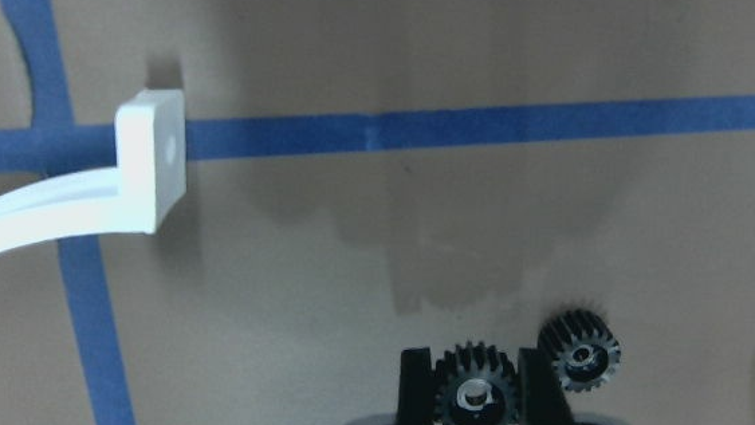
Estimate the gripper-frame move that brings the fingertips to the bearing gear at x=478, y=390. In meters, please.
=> right 0.001 / down 0.002 / forward 0.002
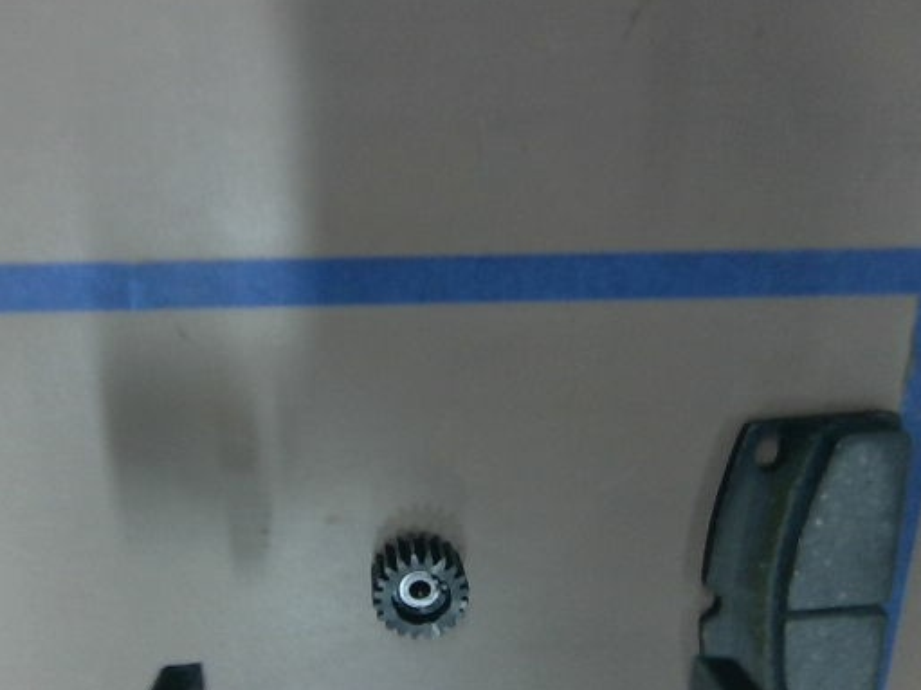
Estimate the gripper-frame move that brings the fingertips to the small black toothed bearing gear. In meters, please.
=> left 0.003 / up 0.009 / forward 0.038
